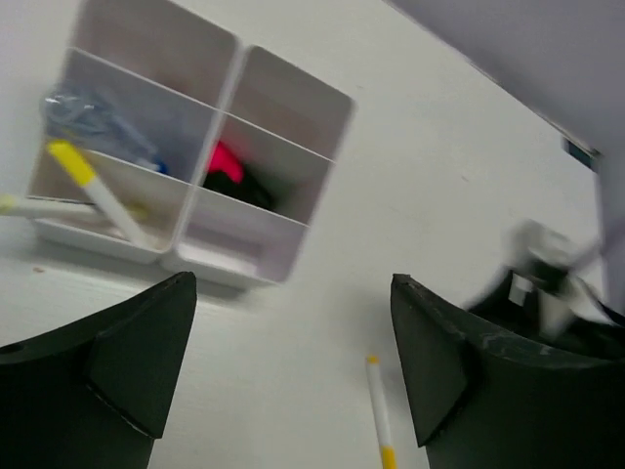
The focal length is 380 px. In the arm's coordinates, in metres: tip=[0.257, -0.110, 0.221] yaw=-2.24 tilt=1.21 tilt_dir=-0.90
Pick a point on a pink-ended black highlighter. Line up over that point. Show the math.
Pink-ended black highlighter: at (227, 161)
Going straight down, the gripper lands at: (173, 313)
Error right in the picture ≈ 0.015 m
Error up in the picture ≈ 0.113 m
Picture right, in the arm's axes = (cos(yaw), sin(yaw)) = (cos(-2.24), sin(-2.24)) = (-0.620, -0.784)
Picture up, in the arm's axes = (-sin(yaw), cos(yaw)) = (0.784, -0.620)
Move = error right × picture right + error up × picture up = 0.015 × (-0.620, -0.784) + 0.113 × (0.784, -0.620) = (0.079, -0.082) m
Goal = tip + move = (0.257, -0.110) + (0.079, -0.082) = (0.336, -0.192) m
Length of the move = √(0.079² + (-0.082)²) = 0.114 m
Lined up to begin with (within 0.02 m)? 0.114 ≥ 0.02, so no
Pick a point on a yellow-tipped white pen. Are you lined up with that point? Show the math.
Yellow-tipped white pen: at (93, 191)
Going straight down, the gripper lands at: (173, 313)
Error right in the picture ≈ -0.073 m
Error up in the picture ≈ 0.075 m
Picture right, in the arm's axes = (cos(yaw), sin(yaw)) = (cos(-2.24), sin(-2.24)) = (-0.620, -0.784)
Picture up, in the arm's axes = (-sin(yaw), cos(yaw)) = (0.784, -0.620)
Move = error right × picture right + error up × picture up = -0.073 × (-0.620, -0.784) + 0.075 × (0.784, -0.620) = (0.104, 0.011) m
Goal = tip + move = (0.257, -0.110) + (0.104, 0.011) = (0.361, -0.099) m
Length of the move = √(0.104² + 0.011²) = 0.105 m
Lined up (within 0.02 m)? 0.105 ≥ 0.02, so no
